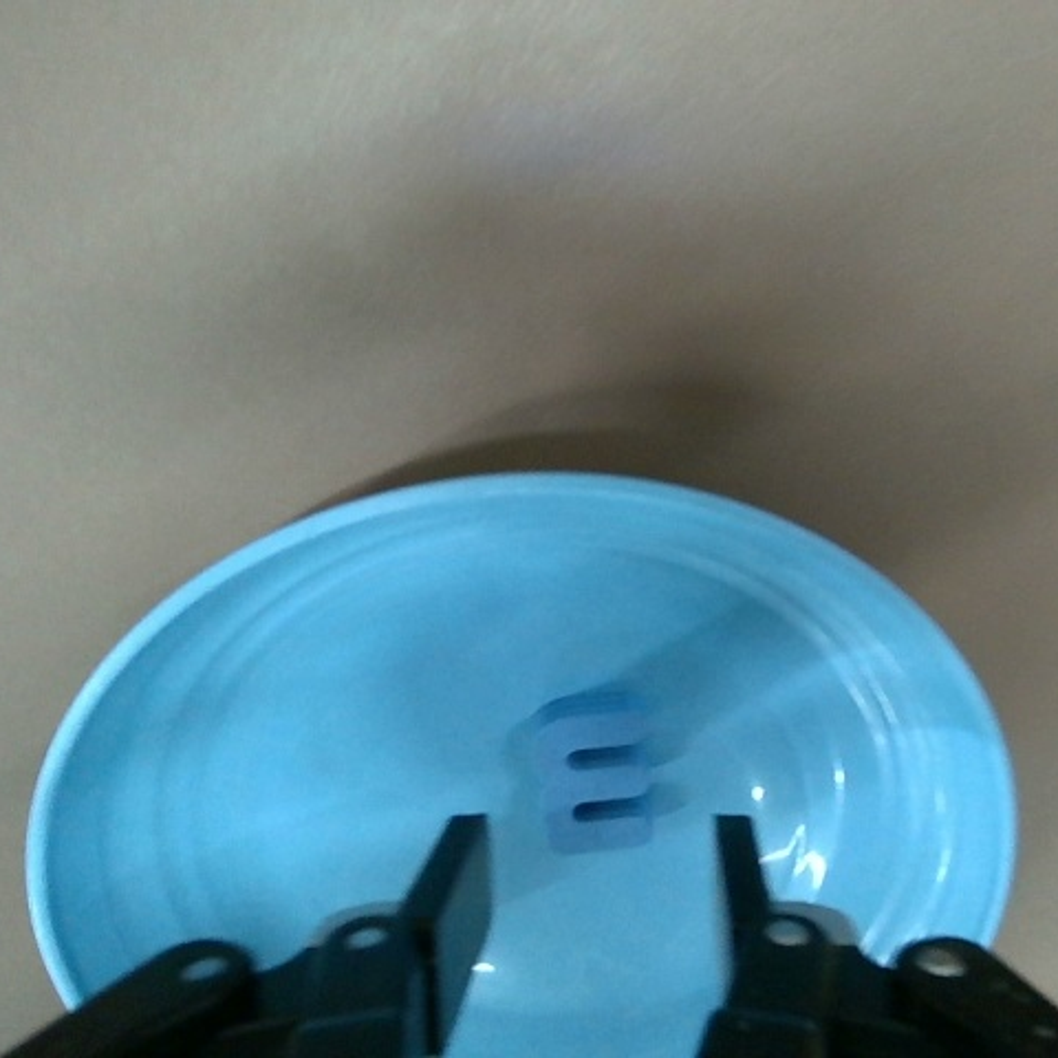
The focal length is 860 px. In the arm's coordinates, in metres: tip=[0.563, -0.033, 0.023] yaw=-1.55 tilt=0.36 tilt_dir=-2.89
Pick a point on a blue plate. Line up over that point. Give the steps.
Blue plate: pixel (261, 761)
Spot straight below the gripper: (595, 795)
Offset right in the image: about -0.070 m
Offset up in the image: about 0.010 m
Image right, in the arm's axes = (cos(yaw), sin(yaw)) = (cos(-1.55), sin(-1.55)) = (0.021, -1.000)
Image up, in the arm's axes = (-sin(yaw), cos(yaw)) = (1.000, 0.021)
Move = offset right * image right + offset up * image up = -0.070 * (0.021, -1.000) + 0.010 * (1.000, 0.021) = (0.009, 0.070) m
Goal = tip + move = (0.563, -0.033) + (0.009, 0.070) = (0.572, 0.037) m
Distance to move = sqrt(0.009^2 + 0.070^2) = 0.071 m
Lined up to begin with (within 0.02 m)? 0.071 >= 0.02, so no
